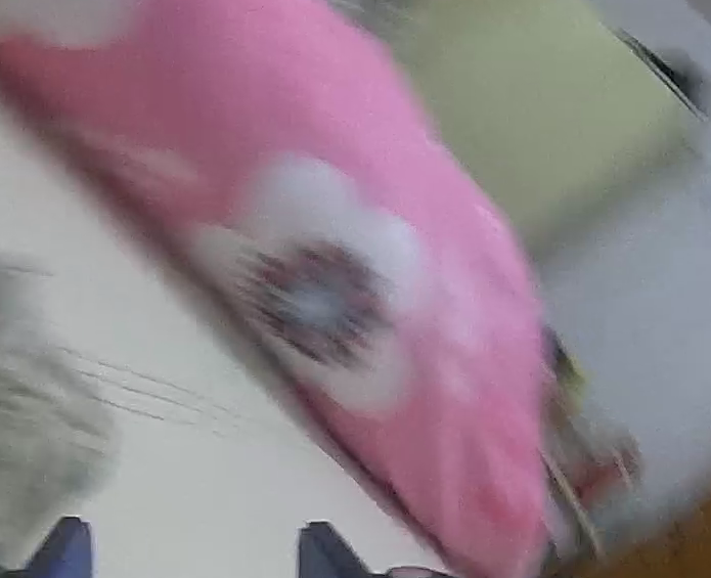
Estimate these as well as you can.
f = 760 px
Input: closest to cam between the point at (287, 84) and the point at (618, 539)?
Output: The nearer one is the point at (287, 84).
Input: Which object has the greater depth, the point at (616, 108) or the point at (219, 113)?
Output: Farther: the point at (616, 108)
Input: Give me the range from the camera to the point at (648, 547).
Output: The depth is 2.21 m.
Input: Please tell me the depth of the point at (534, 57) as seen from the camera.
Output: Roughly 2.32 m.
Input: Please determine how far apart the point at (534, 57) and the point at (495, 54) are.
Output: ~0.13 m
Input: Guess how far the point at (495, 54) is from the lens.
Output: Around 2.35 m.
